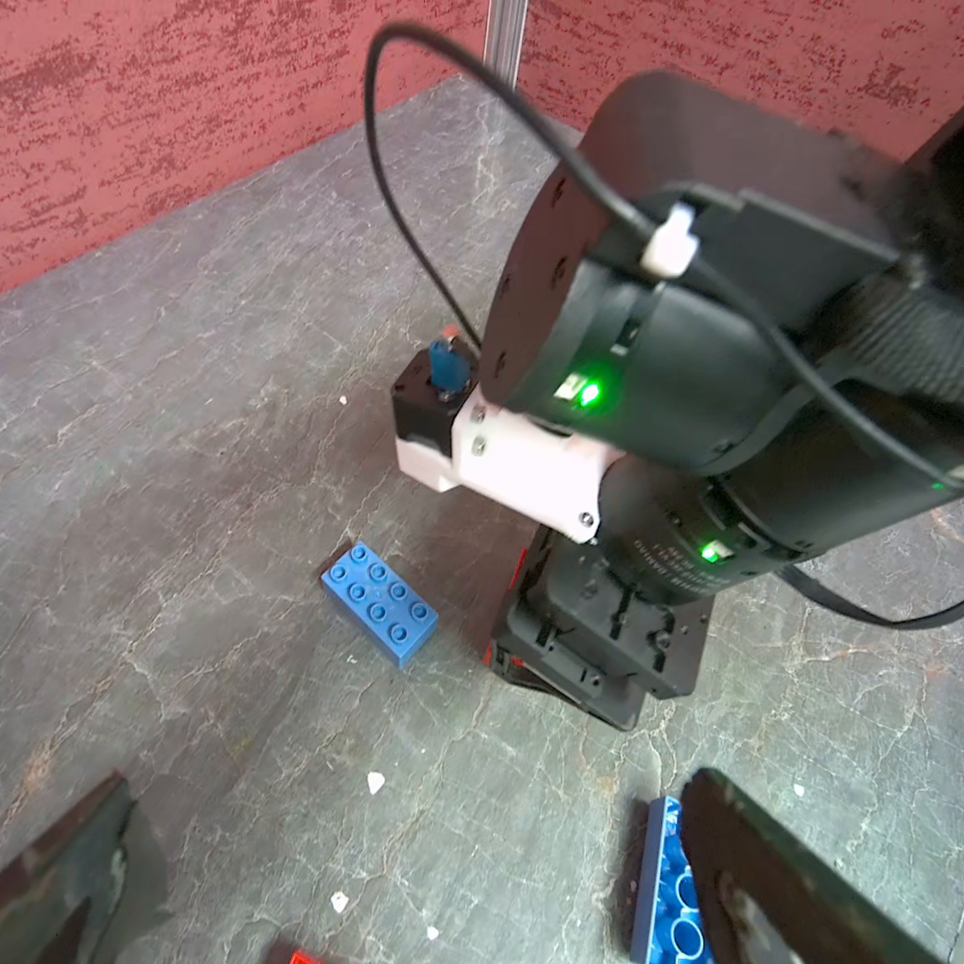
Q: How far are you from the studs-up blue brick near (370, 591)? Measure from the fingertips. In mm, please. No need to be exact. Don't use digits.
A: Two hundred sixteen millimetres
